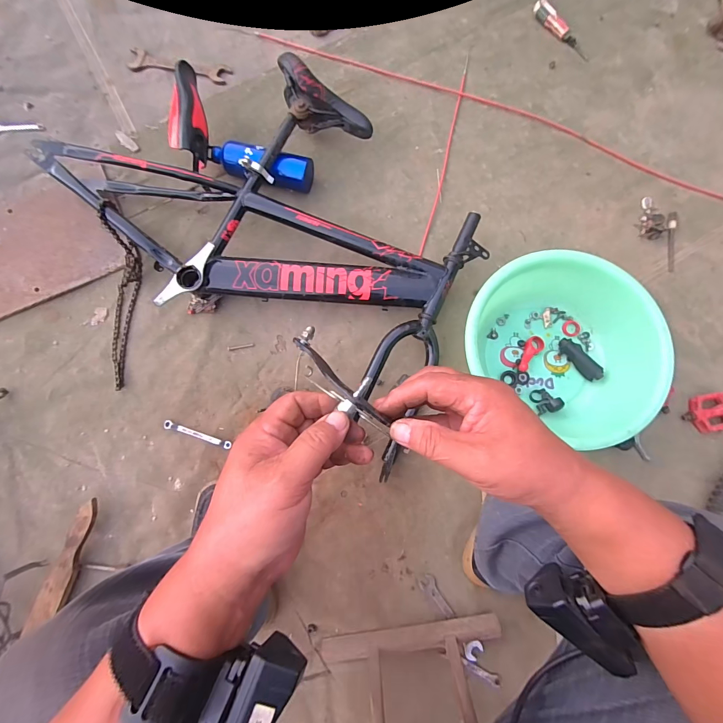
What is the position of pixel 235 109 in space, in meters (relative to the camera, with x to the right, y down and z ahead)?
(-0.294, -0.584, 0.831)

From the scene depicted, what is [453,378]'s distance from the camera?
0.832 feet

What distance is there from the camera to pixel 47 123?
31.61 inches

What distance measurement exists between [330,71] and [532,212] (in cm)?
58.4

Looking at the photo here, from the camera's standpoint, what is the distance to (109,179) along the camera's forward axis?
0.778m

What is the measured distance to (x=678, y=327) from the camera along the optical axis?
0.775 m

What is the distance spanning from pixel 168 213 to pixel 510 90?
0.848 m

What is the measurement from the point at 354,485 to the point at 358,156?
0.726 meters

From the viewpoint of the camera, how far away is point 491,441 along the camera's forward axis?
0.227 m

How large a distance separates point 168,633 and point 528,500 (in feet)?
0.737

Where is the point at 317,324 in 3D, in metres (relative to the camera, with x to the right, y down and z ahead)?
(-0.094, -0.079, 0.767)

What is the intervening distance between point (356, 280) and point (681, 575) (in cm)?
60.5

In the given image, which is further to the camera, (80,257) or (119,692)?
(80,257)

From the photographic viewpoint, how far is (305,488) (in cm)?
22.3

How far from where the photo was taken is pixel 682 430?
72.5 centimetres

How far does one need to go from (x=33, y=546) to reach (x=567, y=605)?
88.4cm

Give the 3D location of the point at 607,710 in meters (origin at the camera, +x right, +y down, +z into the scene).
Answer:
(0.185, 0.263, 0.269)

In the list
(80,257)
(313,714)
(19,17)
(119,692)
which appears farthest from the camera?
(19,17)

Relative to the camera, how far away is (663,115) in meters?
0.867

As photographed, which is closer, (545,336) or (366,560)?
(366,560)

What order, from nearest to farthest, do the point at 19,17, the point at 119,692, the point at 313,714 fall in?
the point at 119,692, the point at 313,714, the point at 19,17

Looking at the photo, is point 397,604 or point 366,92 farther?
point 366,92

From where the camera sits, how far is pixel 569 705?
0.953 feet
